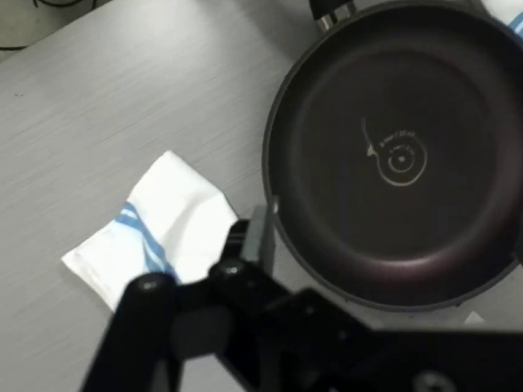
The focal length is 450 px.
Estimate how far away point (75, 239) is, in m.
0.461
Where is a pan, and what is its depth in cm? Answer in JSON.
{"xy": [415, 136], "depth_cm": 48.8}
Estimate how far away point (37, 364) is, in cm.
47.6
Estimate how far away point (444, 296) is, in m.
0.471
